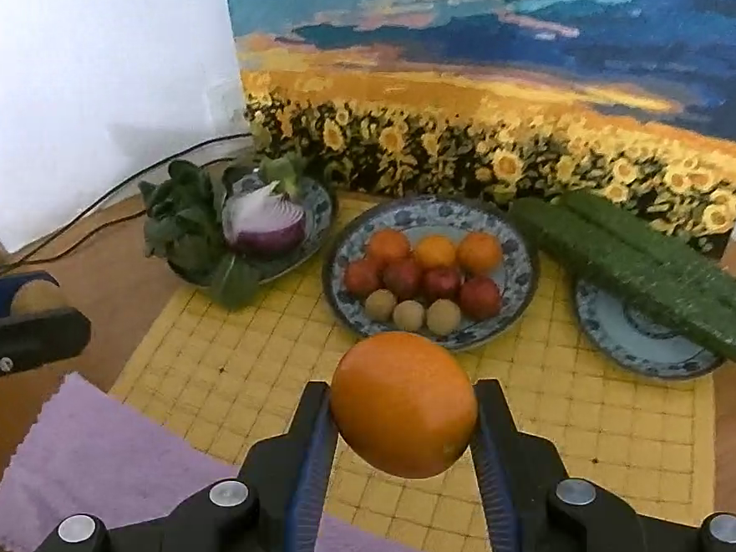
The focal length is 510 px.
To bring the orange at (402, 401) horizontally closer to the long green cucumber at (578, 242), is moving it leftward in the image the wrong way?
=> Yes
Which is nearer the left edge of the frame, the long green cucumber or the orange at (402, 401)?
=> The orange
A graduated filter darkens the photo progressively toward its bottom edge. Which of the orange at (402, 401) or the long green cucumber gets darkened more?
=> The orange
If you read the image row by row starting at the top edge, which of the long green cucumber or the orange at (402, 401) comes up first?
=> The long green cucumber
